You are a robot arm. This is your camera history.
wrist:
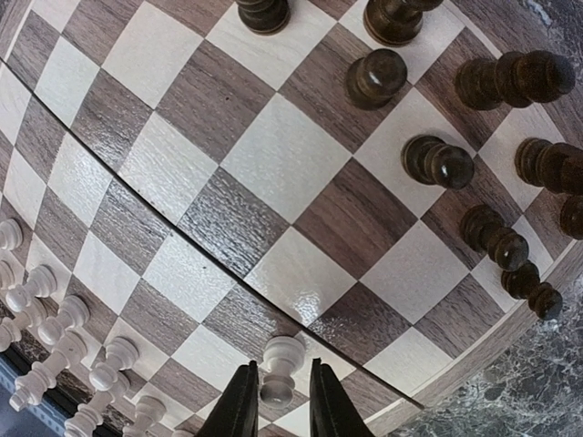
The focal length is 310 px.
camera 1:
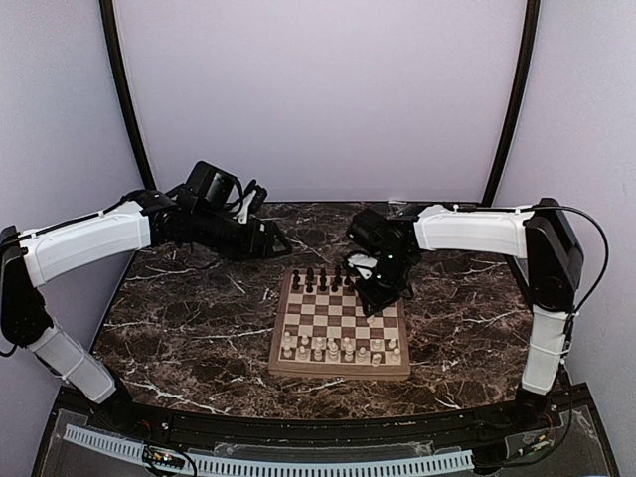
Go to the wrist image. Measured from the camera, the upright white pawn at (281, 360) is 11 centimetres away.
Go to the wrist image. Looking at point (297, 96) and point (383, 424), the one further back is point (383, 424).
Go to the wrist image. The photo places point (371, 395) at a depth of 12 centimetres.
